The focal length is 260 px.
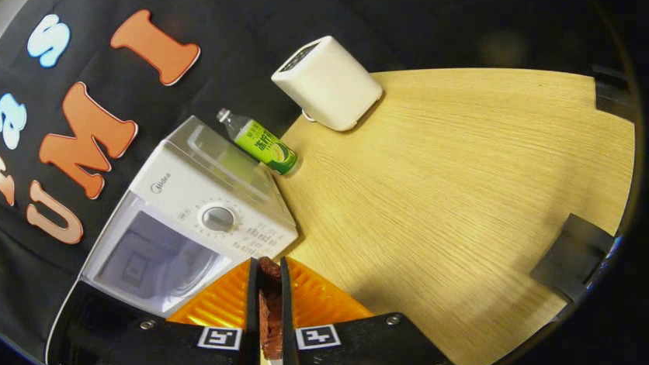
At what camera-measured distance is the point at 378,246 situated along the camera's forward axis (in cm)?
25.3

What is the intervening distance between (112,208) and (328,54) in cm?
88.9

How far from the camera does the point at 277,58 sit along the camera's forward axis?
25.40 inches

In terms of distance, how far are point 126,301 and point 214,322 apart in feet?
1.67

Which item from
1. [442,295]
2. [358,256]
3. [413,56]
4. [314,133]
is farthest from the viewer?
[413,56]

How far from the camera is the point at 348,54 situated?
14.10 inches

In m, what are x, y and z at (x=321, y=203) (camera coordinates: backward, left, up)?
(-0.376, 0.004, -0.036)

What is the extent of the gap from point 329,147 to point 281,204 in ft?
0.50

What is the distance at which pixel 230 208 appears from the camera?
11.29 inches

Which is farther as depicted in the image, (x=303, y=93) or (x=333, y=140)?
(x=333, y=140)

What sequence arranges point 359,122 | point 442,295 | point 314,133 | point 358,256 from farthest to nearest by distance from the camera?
point 314,133 > point 359,122 > point 358,256 > point 442,295

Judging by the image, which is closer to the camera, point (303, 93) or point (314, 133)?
point (303, 93)

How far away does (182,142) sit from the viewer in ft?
0.94

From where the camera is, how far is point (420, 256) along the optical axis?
212mm

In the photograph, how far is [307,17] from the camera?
0.61 meters

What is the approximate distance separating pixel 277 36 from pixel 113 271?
2.812ft

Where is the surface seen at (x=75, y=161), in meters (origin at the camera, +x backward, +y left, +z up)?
(-0.513, 0.819, 0.043)

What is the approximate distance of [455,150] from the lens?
0.25 m

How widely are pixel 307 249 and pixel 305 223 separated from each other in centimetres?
5.3

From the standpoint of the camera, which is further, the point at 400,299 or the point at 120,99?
the point at 120,99

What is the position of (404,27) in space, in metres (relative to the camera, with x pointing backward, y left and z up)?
(-0.619, -0.295, 0.533)

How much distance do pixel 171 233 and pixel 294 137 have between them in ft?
1.41

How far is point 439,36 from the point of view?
581 mm
